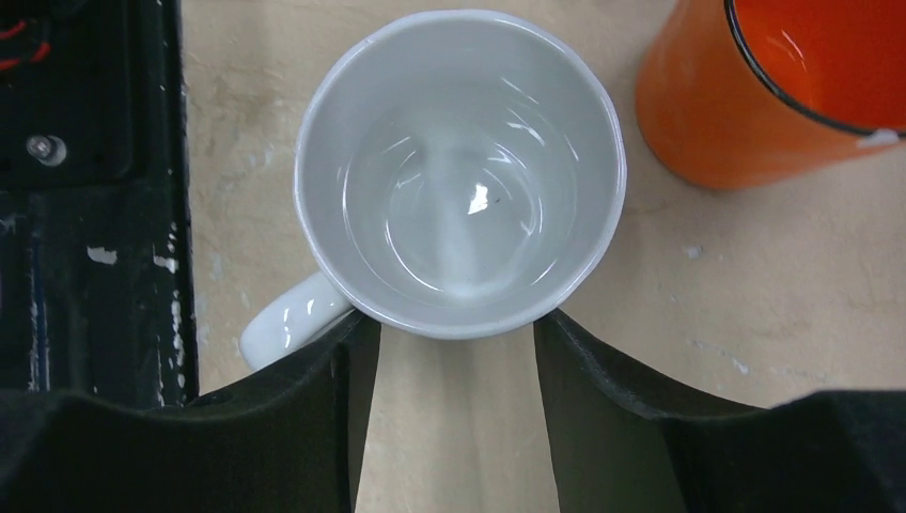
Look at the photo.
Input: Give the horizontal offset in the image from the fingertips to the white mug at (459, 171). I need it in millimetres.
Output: right: 1 mm
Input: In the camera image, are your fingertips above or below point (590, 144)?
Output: below
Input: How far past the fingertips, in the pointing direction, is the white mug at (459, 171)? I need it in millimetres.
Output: approx. 37 mm
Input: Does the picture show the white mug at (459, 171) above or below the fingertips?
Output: above
